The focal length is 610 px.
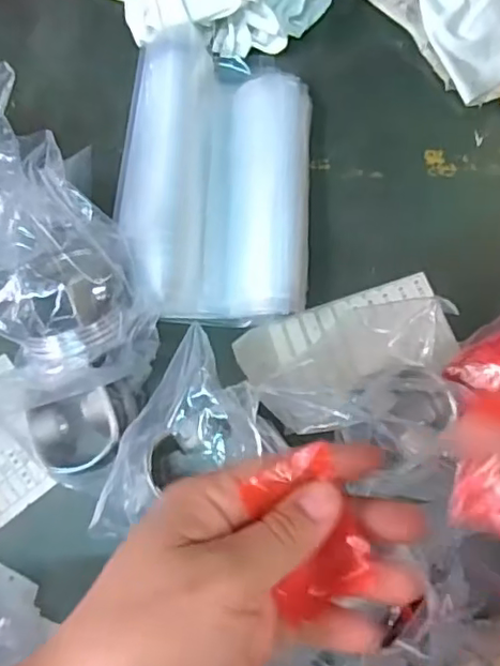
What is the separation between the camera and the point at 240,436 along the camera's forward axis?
42.6cm

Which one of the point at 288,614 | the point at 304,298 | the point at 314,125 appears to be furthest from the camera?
the point at 314,125

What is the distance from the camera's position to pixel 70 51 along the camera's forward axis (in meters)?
0.542

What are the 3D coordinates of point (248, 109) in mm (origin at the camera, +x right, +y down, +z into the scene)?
(-1, -182, 492)

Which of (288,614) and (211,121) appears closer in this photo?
(288,614)

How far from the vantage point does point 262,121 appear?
1.590ft

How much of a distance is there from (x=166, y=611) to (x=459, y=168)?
0.405m

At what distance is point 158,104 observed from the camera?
19.15 inches

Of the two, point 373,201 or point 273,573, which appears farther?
point 373,201

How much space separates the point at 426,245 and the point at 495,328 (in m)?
0.088

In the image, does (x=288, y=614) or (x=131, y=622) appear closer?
(x=131, y=622)

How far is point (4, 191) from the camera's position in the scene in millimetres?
378

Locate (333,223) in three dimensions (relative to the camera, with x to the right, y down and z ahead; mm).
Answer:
(66, -87, 479)

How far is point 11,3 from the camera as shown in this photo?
53.9 centimetres

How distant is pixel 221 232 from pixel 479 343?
0.208 m

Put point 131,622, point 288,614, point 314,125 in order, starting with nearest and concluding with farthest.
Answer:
point 131,622
point 288,614
point 314,125

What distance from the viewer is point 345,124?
0.500m

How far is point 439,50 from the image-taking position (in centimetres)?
48.2

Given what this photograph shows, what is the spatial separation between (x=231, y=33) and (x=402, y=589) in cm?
45.5

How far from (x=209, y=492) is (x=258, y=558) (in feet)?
0.106

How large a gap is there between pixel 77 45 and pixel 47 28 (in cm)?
2.9

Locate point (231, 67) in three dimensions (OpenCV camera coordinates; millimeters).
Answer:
(-16, -231, 526)

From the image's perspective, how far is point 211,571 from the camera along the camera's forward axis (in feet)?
0.670
